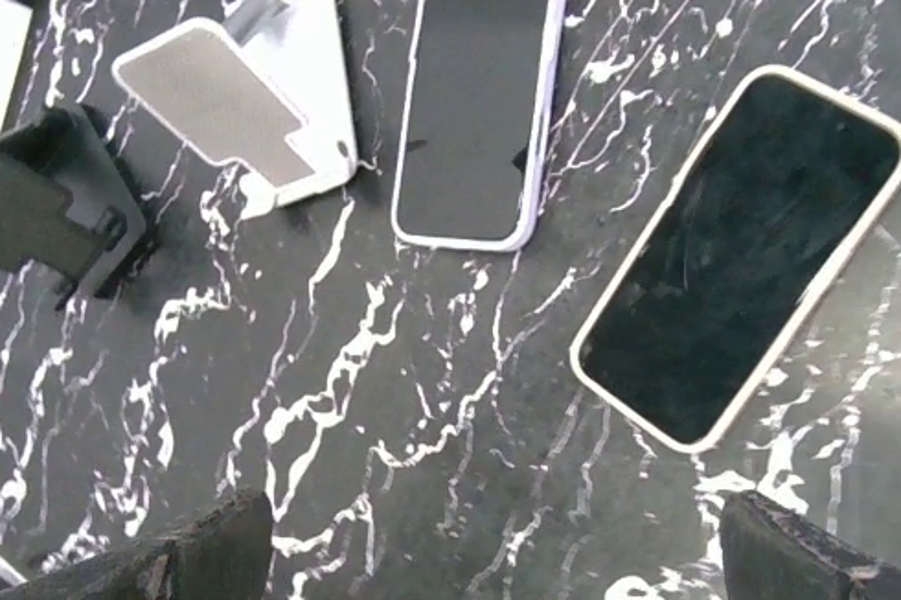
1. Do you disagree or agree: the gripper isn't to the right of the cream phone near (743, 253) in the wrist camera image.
Agree.
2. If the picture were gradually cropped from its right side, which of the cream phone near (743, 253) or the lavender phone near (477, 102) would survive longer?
The lavender phone.
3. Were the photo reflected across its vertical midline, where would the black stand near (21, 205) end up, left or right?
Right.
